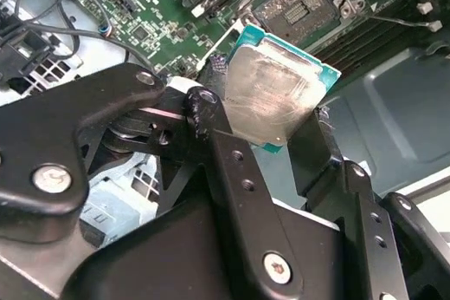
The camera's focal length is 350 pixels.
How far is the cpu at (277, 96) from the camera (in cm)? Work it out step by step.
Physical size ≈ 4.1 cm
Opposite edges: (227, 68), (308, 114)
Size in pixels = √((308 - 227)² + (114 - 68)²) = 93 px
Depth = focal length · physical size / size in pixels = 350 · 4.1 / 93 = 15.4 cm
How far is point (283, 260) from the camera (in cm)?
6.5
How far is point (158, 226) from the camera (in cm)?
6.7
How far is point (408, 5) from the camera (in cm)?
29.1
